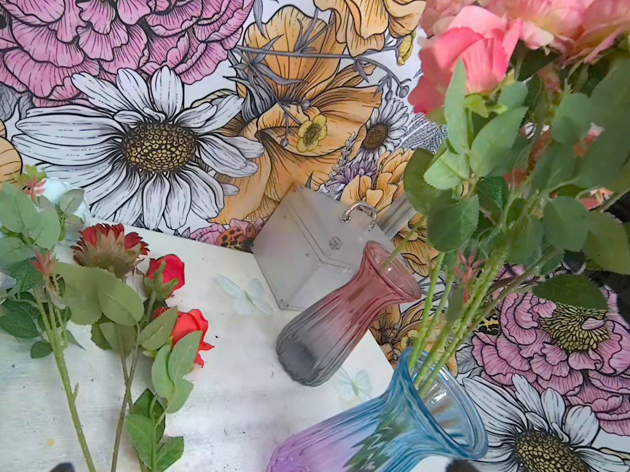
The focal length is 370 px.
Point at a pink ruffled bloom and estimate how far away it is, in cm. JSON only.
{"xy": [98, 14], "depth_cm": 40.1}
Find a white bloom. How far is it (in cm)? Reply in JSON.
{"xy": [545, 466], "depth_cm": 63.4}
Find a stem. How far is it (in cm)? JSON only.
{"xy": [54, 328], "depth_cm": 37.7}
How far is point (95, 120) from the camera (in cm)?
47.8
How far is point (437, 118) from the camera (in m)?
0.296
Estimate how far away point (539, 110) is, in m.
0.290
